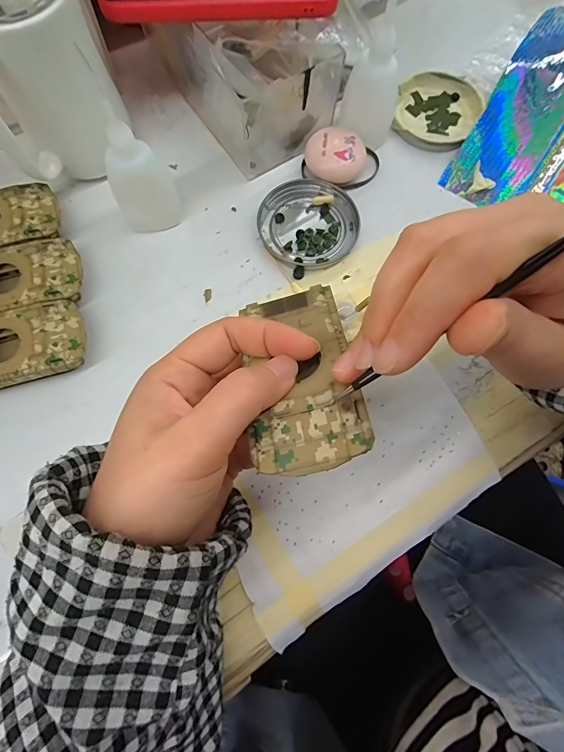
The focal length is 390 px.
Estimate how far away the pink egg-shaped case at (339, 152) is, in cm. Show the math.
Edges: (304, 155), (366, 155)
Actual size ≈ 5.1 cm
Size in pixels = 366 - 304 = 62 px
Distance from the camera = focal length × actual size / size in pixels = 390 × 5.1 / 62 = 32.1 cm
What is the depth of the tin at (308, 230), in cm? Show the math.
Edges: (256, 224), (360, 224)
Actual size ≈ 8.3 cm
Size in pixels = 360 - 256 = 104 px
Distance from the camera = focal length × actual size / size in pixels = 390 × 8.3 / 104 = 31.1 cm
